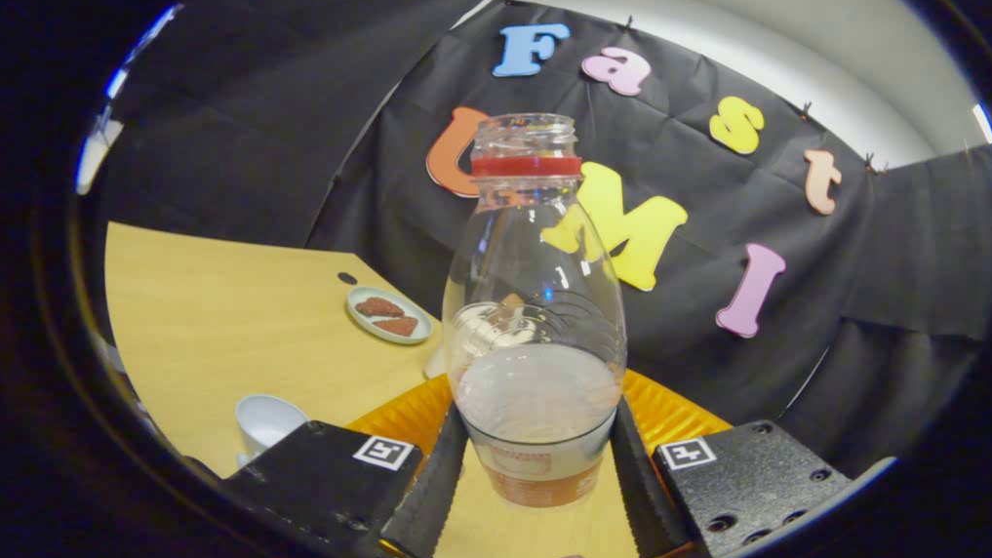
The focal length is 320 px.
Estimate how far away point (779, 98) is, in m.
0.889
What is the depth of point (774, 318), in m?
0.734
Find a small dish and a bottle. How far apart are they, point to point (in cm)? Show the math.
Small dish: at (362, 292), depth: about 64.6 cm
Bottle: at (532, 294), depth: about 8.6 cm
Difference across the image: about 41.7 cm
Depth difference = 64.6 - 8.6 = 56.0 cm
Straight-line distance = sqrt(difference across the image^2 + depth difference^2) = sqrt(41.7^2 + 56.0^2) = 69.8 cm
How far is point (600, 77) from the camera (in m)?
0.976
